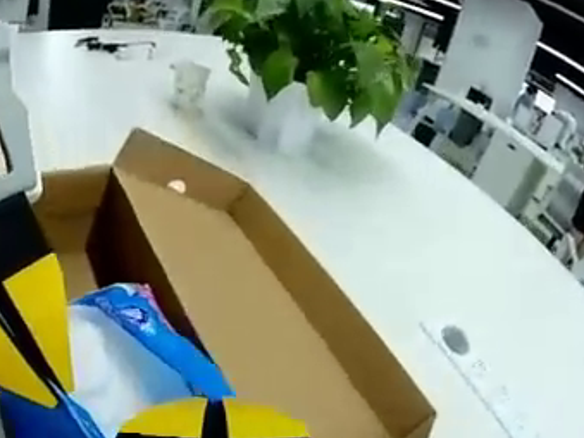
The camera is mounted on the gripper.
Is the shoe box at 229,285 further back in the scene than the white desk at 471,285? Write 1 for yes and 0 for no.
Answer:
0
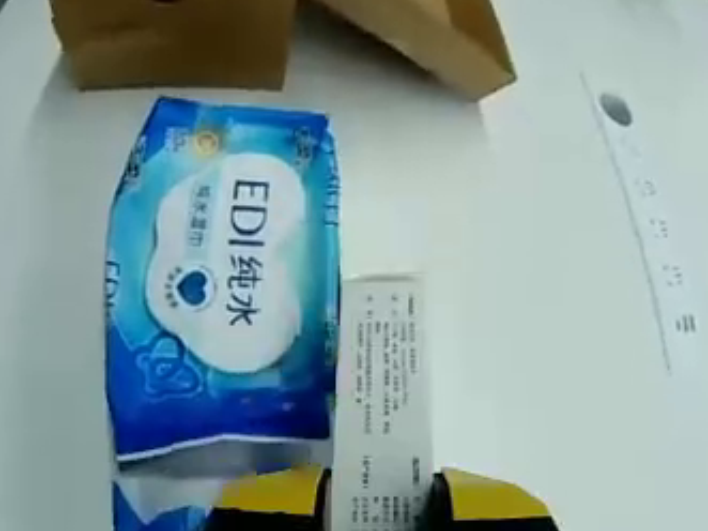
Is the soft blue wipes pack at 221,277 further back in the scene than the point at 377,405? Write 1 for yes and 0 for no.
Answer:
1
